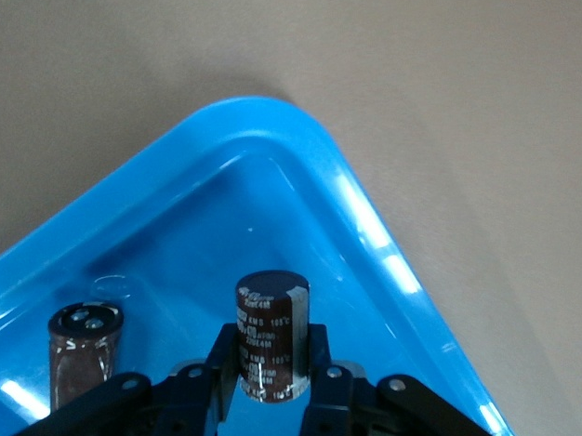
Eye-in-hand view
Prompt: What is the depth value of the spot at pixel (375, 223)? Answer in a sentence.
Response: That's 142 millimeters.

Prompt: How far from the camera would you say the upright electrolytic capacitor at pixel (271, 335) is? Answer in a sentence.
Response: The depth is 133 millimeters.

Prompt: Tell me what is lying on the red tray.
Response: The tray is blue, not red.

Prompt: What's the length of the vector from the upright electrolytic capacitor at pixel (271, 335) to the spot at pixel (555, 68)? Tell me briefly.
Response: roughly 168 millimeters

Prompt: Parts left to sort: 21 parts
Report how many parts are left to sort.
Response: There are 21 parts left to sort.

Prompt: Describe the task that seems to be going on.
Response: A gripper seems to be picking up or placing a dark cylindrical component at a tray.

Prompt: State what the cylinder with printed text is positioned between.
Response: The cylinder with printed text is between the black gripper's two fingers.

